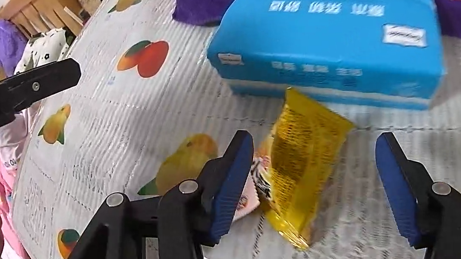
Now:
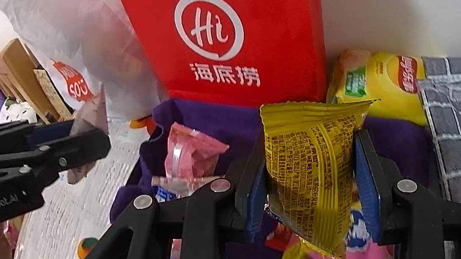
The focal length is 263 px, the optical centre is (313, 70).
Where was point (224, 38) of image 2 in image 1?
out of view
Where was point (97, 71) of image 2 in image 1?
out of view
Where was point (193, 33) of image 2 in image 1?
out of view
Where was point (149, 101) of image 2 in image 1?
out of view
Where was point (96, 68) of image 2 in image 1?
out of view
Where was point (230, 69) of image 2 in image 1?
out of view
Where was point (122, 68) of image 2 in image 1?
out of view
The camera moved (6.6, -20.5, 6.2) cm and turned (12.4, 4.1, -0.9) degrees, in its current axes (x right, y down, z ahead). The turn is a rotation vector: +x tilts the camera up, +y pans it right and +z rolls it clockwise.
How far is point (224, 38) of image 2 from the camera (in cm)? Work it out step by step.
Match in image 1: out of view, so can't triangulate
Depth by eye ≈ 26.1 cm
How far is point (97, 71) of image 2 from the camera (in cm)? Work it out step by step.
Match in image 1: out of view, so can't triangulate
Depth by eye ≈ 27.0 cm
